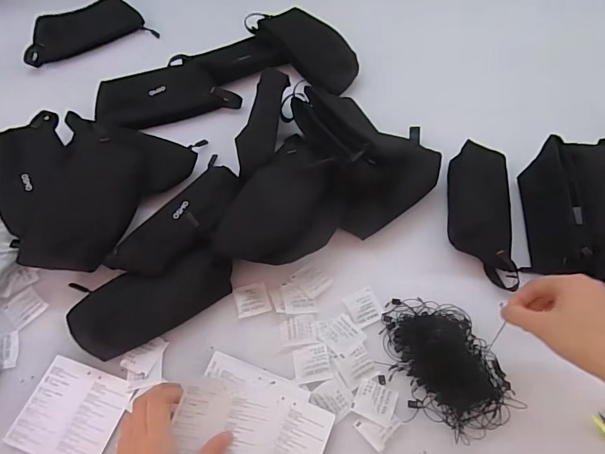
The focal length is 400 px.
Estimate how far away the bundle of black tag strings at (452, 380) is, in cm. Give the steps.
Edges: (392, 298), (485, 436)
True span ≈ 18.1 cm
Apparent span = sqrt((485 - 392)^2 + (436 - 298)^2) = 166 px
Distance from the camera = focal length * true span / apparent span = 400 * 18.1 / 166 = 43.6 cm
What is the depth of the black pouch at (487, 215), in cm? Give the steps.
Edges: (476, 143), (492, 282)
True span ≈ 18.9 cm
Apparent span = sqrt((492 - 476)^2 + (282 - 143)^2) = 140 px
Distance from the camera = focal length * true span / apparent span = 400 * 18.9 / 140 = 54.0 cm
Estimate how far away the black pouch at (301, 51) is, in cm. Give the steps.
Edges: (253, 13), (344, 92)
True span ≈ 20.7 cm
Apparent span = sqrt((344 - 253)^2 + (92 - 13)^2) = 121 px
Distance from the camera = focal length * true span / apparent span = 400 * 20.7 / 121 = 68.4 cm
